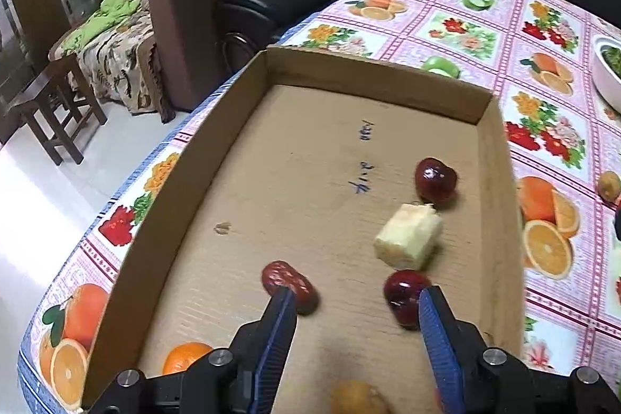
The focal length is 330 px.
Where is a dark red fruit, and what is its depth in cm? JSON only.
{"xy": [404, 295], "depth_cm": 16.0}
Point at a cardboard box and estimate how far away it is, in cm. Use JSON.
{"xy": [495, 160], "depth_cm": 22.2}
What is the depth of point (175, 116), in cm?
138.8
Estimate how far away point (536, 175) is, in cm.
24.7
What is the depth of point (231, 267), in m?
0.183
